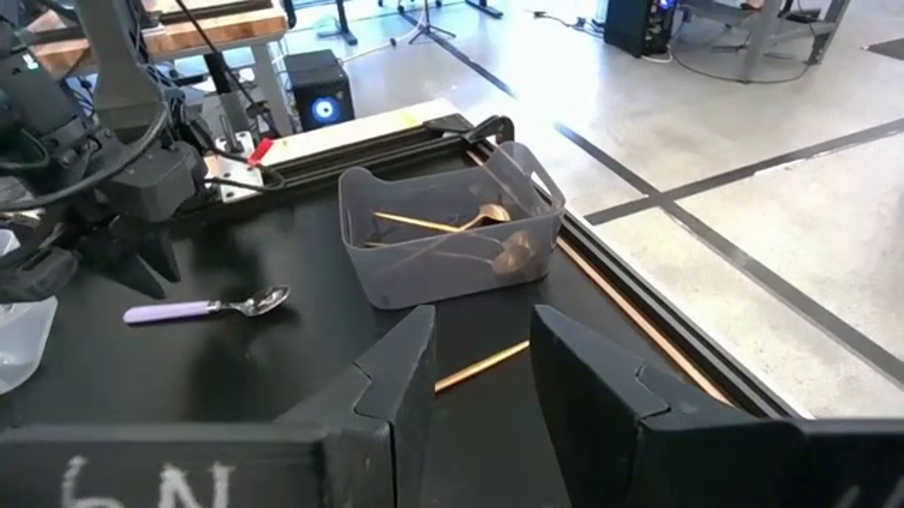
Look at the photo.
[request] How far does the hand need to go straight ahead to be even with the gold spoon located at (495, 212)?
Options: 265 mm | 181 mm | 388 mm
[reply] 388 mm
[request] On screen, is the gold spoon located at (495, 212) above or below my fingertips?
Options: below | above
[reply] above
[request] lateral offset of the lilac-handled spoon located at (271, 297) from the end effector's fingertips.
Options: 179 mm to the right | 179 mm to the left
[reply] 179 mm to the left
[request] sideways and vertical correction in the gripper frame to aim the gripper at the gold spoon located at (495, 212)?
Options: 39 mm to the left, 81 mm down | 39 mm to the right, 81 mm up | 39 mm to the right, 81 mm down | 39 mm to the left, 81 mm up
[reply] 39 mm to the right, 81 mm down
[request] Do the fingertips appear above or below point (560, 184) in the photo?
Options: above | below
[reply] below
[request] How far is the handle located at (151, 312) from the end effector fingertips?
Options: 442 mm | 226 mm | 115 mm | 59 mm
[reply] 442 mm
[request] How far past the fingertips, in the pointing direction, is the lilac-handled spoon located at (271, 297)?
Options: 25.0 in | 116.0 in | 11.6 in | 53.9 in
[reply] 11.6 in
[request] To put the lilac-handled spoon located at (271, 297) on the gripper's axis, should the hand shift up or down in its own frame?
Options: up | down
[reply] down
